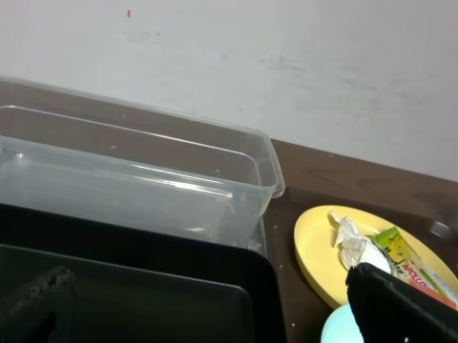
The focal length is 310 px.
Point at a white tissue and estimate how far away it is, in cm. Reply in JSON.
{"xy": [362, 252], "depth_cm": 32.7}
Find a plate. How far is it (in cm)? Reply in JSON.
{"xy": [323, 270], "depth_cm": 33.2}
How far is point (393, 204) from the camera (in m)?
0.49
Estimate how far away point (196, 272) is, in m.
0.29
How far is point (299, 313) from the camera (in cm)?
28.4
